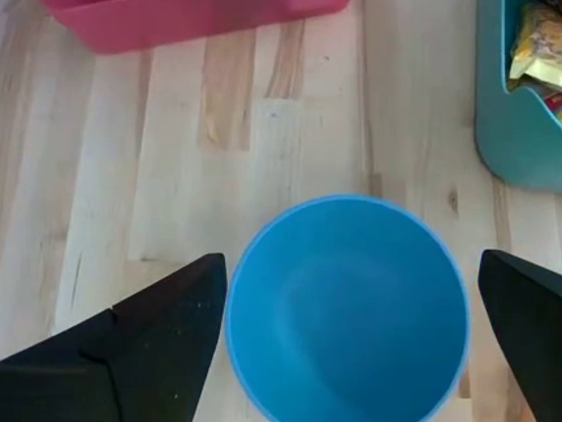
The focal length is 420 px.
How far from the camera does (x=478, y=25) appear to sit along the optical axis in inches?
14.60

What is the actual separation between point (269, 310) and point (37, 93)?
261mm

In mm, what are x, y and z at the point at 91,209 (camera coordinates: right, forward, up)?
(-145, 343, 2)

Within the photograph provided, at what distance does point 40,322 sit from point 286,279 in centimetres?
17.9

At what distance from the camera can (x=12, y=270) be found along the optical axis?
332 mm

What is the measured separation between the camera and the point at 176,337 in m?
0.079

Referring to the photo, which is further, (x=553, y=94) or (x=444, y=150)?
(x=444, y=150)

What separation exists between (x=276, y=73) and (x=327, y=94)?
0.157ft

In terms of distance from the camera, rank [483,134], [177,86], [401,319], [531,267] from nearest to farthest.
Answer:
[531,267], [401,319], [483,134], [177,86]

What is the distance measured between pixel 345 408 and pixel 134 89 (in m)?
0.298

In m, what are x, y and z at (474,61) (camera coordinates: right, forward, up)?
(0.180, 0.375, 0.139)

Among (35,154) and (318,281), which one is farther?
(35,154)

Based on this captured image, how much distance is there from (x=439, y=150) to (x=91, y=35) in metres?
0.296

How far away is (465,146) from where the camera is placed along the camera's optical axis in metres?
0.356

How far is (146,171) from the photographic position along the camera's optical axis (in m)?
0.350

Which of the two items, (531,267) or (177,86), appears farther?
(177,86)

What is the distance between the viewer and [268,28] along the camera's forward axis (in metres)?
0.382

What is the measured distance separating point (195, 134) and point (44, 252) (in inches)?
5.64

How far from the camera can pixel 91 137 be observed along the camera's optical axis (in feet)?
1.170

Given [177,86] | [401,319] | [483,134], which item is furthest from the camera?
[177,86]

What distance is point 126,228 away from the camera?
34.0 cm

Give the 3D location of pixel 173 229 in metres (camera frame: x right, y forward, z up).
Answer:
(-0.082, 0.339, -0.014)

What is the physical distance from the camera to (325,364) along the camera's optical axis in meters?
0.305
